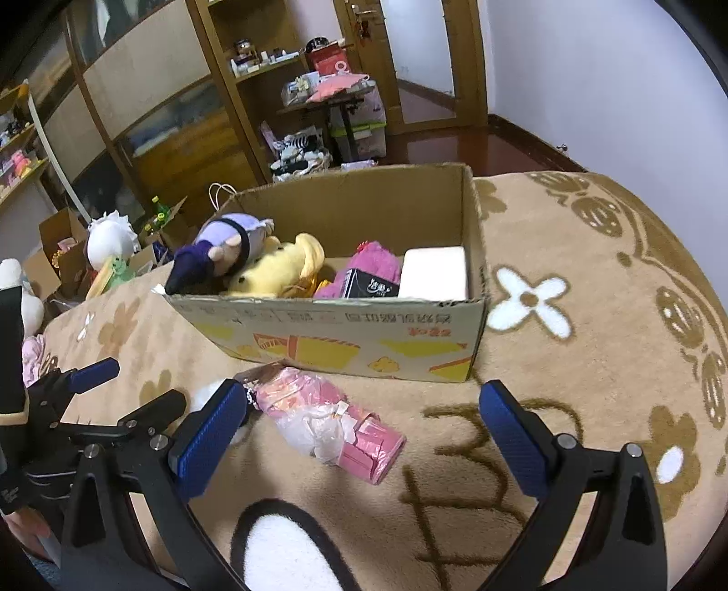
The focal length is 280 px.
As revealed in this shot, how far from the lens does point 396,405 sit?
0.686ft

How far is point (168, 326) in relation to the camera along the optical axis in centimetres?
33.3

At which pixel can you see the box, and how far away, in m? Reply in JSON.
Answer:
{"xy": [346, 327], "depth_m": 0.162}

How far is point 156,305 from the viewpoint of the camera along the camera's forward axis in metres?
0.369

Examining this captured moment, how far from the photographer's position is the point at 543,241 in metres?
0.267

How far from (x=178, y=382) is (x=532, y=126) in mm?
1967

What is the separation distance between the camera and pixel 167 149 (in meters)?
1.008

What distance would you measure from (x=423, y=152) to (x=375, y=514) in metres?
1.713

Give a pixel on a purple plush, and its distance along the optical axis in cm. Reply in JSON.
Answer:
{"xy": [223, 246], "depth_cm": 20.0}

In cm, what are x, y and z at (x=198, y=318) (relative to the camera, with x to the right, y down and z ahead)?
(-13.7, 1.4, 20.5)

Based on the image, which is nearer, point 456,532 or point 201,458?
point 201,458

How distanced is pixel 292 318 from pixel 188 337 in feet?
0.775

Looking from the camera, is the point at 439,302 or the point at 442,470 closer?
the point at 439,302

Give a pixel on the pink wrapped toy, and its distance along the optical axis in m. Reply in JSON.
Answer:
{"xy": [327, 420], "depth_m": 0.193}

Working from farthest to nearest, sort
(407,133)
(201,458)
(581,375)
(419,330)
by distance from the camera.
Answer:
(407,133)
(581,375)
(419,330)
(201,458)

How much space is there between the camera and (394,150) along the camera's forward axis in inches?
60.65

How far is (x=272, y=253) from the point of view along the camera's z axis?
238 millimetres

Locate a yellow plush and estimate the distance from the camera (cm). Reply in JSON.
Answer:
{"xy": [278, 266], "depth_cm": 23.2}

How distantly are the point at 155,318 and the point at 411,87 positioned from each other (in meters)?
1.927

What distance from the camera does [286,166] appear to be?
110.5 cm

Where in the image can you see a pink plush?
[371, 266]

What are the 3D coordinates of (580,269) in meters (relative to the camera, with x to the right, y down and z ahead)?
(0.229, -0.034, 0.230)
